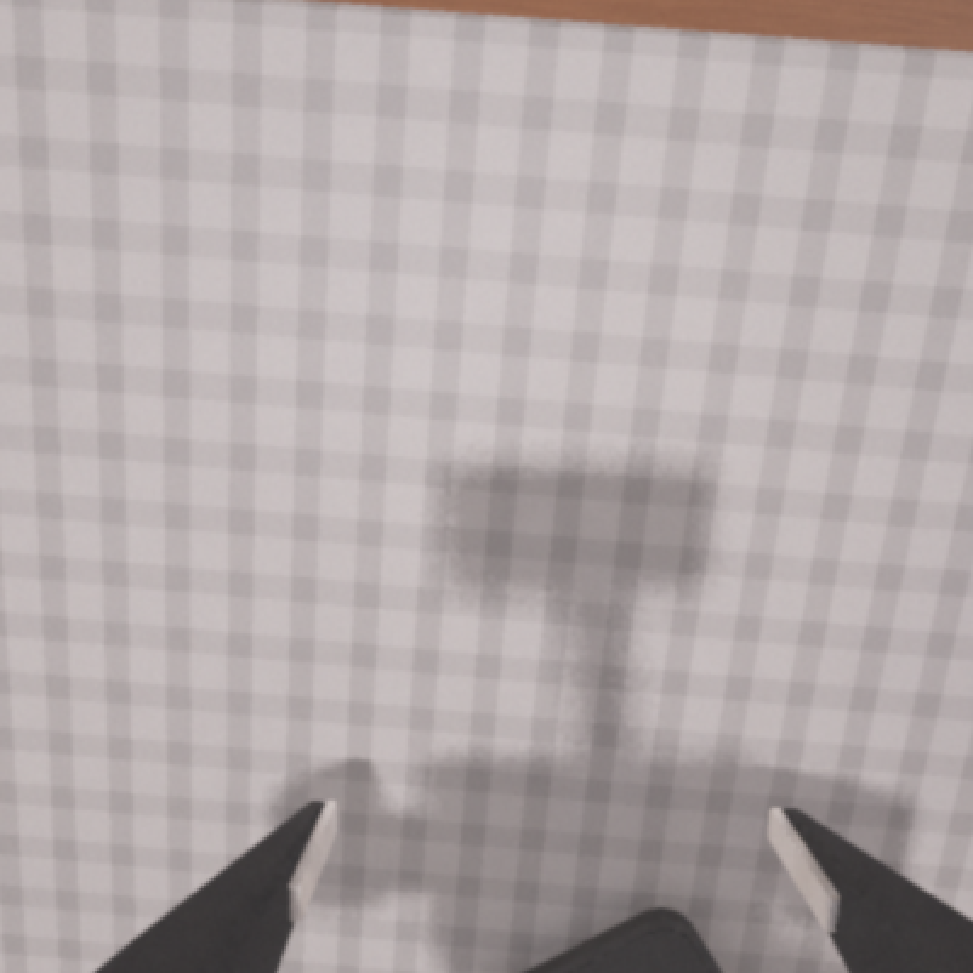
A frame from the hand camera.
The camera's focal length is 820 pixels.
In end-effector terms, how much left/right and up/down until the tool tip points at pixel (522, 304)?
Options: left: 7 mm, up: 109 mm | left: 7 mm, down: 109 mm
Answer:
left: 7 mm, up: 109 mm
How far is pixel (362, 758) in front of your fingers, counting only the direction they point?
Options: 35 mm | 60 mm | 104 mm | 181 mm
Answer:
35 mm
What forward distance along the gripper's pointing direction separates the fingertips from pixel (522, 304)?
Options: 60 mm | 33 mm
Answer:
33 mm
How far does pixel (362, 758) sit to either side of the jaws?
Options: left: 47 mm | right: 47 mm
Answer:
left: 47 mm
